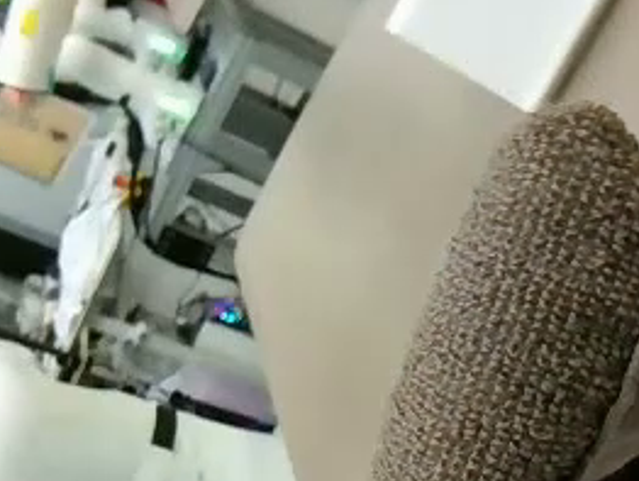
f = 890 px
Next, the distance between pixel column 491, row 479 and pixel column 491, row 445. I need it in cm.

roughly 0.4 cm

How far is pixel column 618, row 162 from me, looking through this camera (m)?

roughly 0.100 m

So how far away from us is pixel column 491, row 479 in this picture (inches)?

roughly 4.0 in

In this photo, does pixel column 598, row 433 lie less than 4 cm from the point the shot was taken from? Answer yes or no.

no

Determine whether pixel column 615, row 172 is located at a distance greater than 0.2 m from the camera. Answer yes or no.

no

